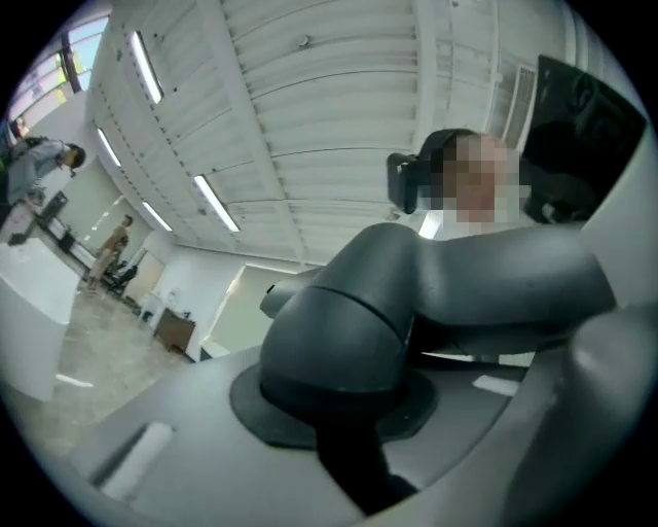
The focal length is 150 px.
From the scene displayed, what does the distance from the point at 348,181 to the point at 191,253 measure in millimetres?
5042

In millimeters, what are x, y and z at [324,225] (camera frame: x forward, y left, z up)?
(2429, 55, 559)

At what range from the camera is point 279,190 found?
6.555 feet

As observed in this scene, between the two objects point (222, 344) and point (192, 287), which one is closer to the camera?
point (222, 344)

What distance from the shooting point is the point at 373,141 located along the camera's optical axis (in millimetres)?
1268

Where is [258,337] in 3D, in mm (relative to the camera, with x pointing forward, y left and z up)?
(2601, 1296, -1426)

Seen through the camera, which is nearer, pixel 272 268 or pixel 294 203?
pixel 294 203

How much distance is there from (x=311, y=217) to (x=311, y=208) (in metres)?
0.183

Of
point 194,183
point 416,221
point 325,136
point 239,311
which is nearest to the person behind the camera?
point 325,136

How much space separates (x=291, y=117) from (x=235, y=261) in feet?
11.203

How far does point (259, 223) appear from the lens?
2.745 meters

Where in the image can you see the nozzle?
(350,308)

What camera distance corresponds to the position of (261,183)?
1982 mm

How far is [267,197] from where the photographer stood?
7.074 feet

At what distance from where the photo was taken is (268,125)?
4.310ft

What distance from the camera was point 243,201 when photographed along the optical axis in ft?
7.677

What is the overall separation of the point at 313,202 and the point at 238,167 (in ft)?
3.920

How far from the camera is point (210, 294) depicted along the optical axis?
3097 millimetres
